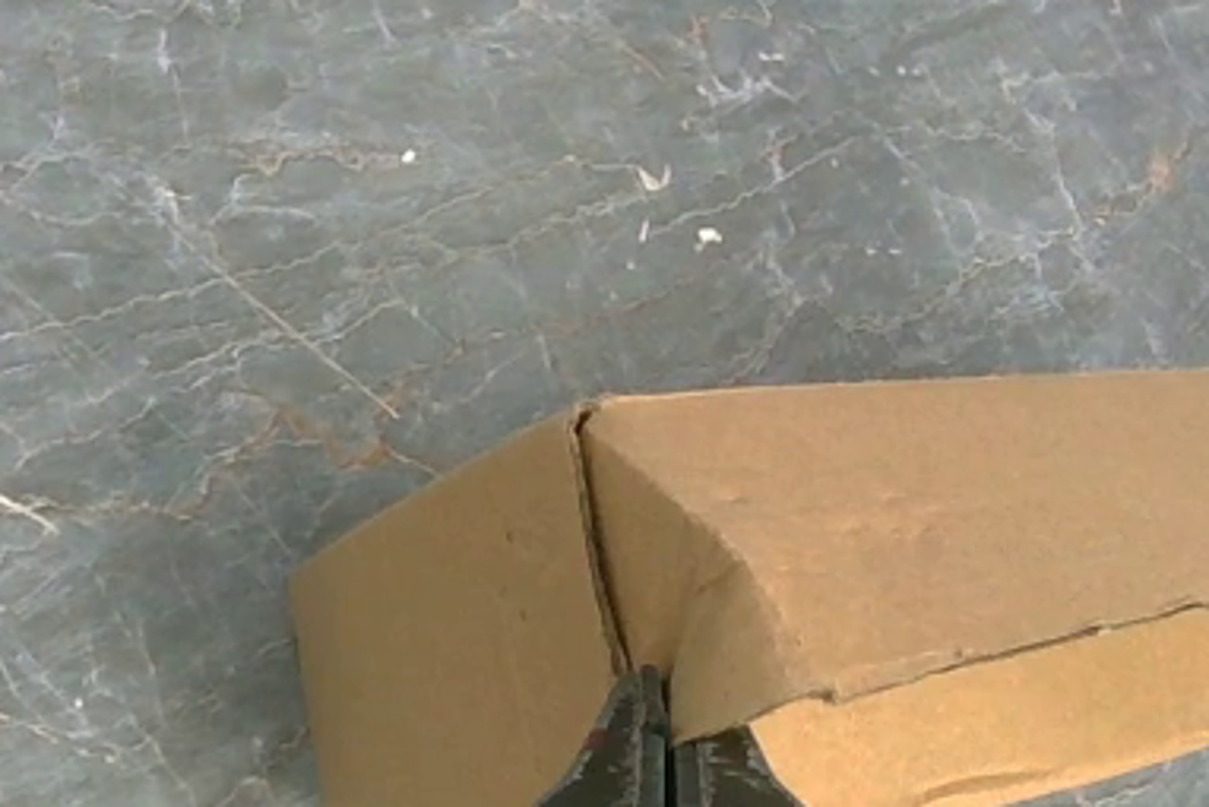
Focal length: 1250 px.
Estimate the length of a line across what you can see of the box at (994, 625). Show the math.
Physical size: about 6.2 cm
Edges: (983, 382), (1003, 802)
Size in pixels = sqrt((1003 - 983)^2 + (802 - 382)^2) = 420 px
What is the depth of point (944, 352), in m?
0.435
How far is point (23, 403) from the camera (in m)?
0.291
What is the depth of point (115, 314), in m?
0.304
